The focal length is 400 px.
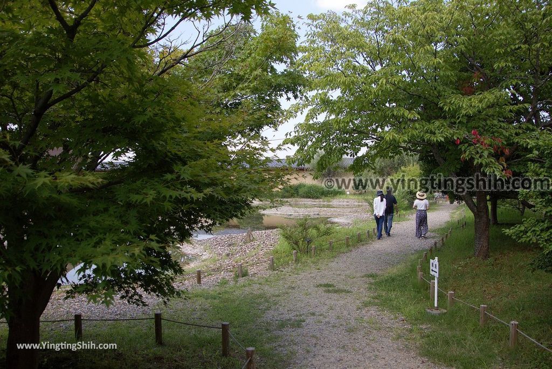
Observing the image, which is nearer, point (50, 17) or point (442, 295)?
point (50, 17)

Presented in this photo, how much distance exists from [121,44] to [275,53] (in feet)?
23.8

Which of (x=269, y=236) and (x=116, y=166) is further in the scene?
(x=269, y=236)

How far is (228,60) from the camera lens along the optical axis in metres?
7.24

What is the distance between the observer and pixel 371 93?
866 cm

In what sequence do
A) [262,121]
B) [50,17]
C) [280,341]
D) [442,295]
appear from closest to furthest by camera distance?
1. [50,17]
2. [280,341]
3. [442,295]
4. [262,121]

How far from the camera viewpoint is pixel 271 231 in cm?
2112

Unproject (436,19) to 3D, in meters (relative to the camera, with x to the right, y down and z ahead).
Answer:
(3.35, -3.44, 8.38)

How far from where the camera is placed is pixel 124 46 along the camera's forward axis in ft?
11.4

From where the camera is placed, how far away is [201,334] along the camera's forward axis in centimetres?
695

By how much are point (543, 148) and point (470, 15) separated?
178 inches

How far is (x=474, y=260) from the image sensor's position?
981 cm

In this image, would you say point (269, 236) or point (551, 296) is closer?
point (551, 296)

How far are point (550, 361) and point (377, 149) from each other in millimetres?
6135

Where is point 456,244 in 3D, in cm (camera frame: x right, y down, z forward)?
(549, 182, 1221)

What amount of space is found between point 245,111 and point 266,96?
544 centimetres

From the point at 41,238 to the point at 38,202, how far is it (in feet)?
0.97

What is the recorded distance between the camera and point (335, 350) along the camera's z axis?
241 inches

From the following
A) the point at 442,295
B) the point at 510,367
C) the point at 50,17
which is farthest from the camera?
the point at 442,295

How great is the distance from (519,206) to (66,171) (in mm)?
16149

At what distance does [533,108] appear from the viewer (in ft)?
28.7

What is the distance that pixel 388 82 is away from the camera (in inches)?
339

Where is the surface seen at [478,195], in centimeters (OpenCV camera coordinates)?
(498, 27, 987)
